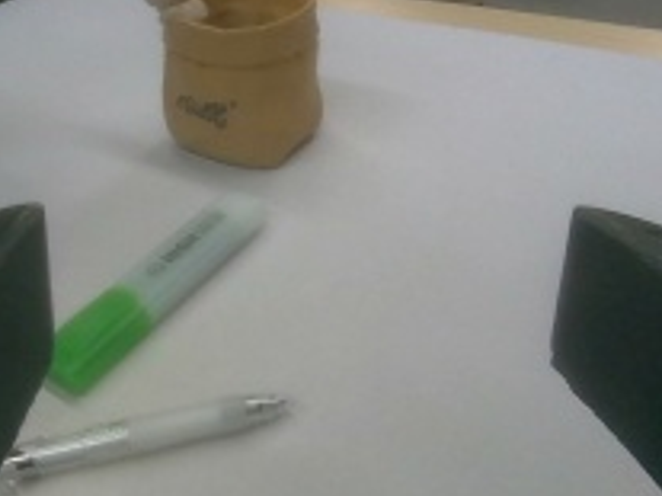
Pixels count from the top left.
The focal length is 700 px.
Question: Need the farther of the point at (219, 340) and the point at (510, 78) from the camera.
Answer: the point at (510, 78)

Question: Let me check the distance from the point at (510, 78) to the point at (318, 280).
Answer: about 21 cm

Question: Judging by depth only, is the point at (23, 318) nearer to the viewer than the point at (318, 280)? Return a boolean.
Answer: true

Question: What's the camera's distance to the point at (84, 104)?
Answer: about 42 cm

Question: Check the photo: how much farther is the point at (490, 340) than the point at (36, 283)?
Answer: about 18 cm

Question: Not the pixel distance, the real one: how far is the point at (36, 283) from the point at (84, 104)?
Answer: about 37 cm

